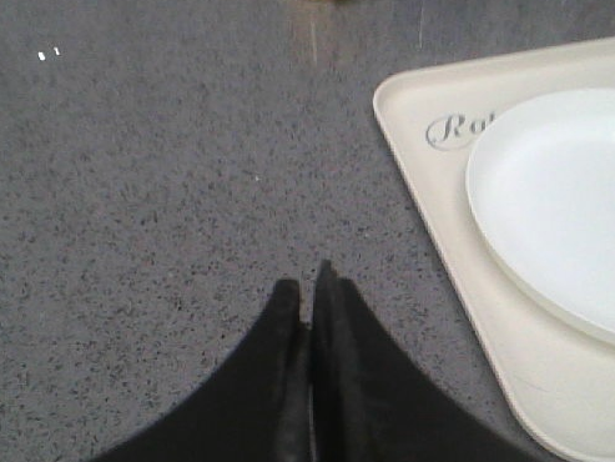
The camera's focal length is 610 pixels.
From where the picture was taken, the spot at pixel (77, 337) is about 0.30 m away.
From the camera's viewpoint, the closer of the spot at pixel (245, 217) and the spot at pixel (76, 345) is the spot at pixel (76, 345).
The depth of the spot at pixel (226, 175) is 0.37 m.
Along the camera's viewing axis, the spot at pixel (548, 352) is 0.28 m out.
In camera coordinates, the spot at pixel (66, 461) has a depth of 0.26 m.
Relative to the camera, the spot at pixel (25, 145) sits at a depth of 0.40 m.
The Euclidean distance from the spot at pixel (77, 337) to the spot at pixel (226, 175) measures 0.13 m.
